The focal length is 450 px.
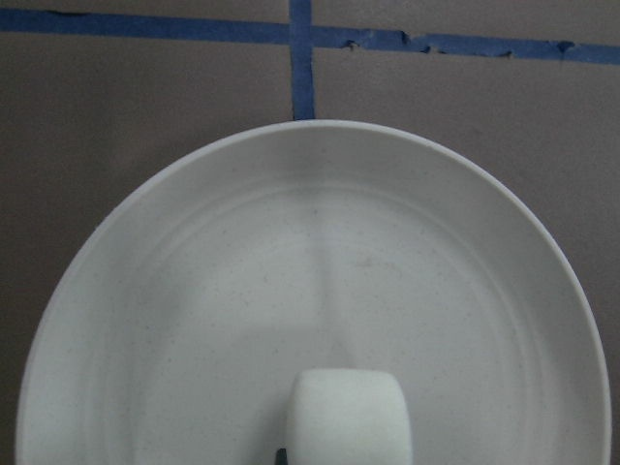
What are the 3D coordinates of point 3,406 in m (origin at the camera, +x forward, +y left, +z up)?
(0.158, 0.108, -0.060)

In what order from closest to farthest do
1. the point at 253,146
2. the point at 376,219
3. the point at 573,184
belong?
the point at 253,146, the point at 376,219, the point at 573,184

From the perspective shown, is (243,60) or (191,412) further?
(243,60)

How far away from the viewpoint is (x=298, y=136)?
16.4 cm

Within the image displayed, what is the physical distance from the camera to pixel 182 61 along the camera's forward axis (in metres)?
0.188

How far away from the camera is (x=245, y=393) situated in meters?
0.168

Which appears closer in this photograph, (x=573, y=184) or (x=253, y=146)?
(x=253, y=146)

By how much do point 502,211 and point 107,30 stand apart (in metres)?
0.176

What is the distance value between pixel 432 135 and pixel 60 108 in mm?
154

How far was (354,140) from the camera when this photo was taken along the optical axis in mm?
170

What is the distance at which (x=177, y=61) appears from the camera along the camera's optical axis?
0.187 metres

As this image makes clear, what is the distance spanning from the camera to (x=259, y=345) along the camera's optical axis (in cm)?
17.2

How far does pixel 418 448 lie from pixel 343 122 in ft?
0.419

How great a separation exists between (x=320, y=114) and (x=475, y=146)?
0.235 feet

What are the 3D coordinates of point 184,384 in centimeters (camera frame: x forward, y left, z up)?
(16.5, 4.6, -5.5)

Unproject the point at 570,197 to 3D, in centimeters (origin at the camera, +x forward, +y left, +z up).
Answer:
(20.7, -11.9, 1.7)

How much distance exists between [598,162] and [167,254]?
0.651 feet

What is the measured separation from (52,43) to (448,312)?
0.635 ft

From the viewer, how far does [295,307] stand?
0.176 metres

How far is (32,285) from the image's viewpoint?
6.51 inches

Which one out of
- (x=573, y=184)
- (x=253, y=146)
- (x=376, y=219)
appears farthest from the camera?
(x=573, y=184)

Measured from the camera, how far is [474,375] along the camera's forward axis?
18.2 centimetres
